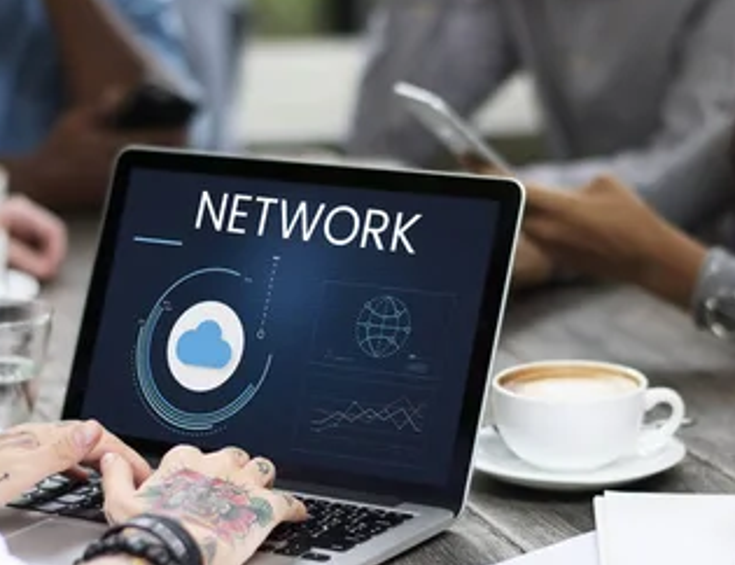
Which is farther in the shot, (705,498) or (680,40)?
(680,40)

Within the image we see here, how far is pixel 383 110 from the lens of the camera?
9.90ft

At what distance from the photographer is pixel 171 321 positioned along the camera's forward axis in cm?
133

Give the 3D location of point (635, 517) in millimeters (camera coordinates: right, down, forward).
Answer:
(177, 155, 1230)

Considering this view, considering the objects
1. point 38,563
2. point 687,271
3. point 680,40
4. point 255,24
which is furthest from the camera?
point 255,24

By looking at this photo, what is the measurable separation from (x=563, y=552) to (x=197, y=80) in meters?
2.83

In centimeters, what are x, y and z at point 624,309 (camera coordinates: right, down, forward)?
(27, 3, 193)

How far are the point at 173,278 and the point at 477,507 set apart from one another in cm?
27

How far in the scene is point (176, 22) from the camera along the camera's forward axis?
10.5 ft

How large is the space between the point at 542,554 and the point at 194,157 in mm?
397

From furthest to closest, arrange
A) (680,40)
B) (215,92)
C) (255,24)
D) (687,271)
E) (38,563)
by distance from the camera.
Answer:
(255,24), (215,92), (680,40), (687,271), (38,563)

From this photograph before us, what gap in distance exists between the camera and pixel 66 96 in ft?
9.57

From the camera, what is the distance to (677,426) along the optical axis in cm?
140

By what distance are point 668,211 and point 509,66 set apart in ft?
3.21

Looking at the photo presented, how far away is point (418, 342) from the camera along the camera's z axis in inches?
49.6

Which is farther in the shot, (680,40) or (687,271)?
(680,40)

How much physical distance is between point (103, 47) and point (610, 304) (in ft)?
3.82

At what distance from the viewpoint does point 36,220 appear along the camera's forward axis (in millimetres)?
2095

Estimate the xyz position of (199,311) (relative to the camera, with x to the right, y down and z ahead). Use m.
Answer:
(-0.12, 0.02, 1.32)

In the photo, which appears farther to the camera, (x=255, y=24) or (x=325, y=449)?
(x=255, y=24)

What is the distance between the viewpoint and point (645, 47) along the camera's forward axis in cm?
298

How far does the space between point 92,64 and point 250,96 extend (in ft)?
6.90

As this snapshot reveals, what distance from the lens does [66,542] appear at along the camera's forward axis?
117 cm
